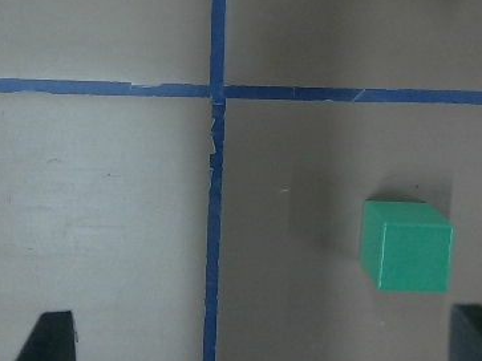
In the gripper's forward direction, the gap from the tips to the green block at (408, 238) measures 25.4 cm.
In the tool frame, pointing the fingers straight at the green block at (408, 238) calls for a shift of 12.1 cm to the right and 6.5 cm down.
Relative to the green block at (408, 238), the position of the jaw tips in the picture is lower.
